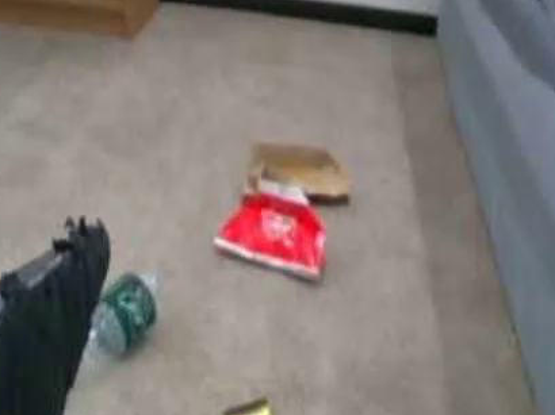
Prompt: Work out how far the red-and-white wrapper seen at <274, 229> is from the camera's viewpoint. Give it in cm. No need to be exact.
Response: 99 cm

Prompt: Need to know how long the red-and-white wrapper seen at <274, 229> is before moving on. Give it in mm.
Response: 147 mm

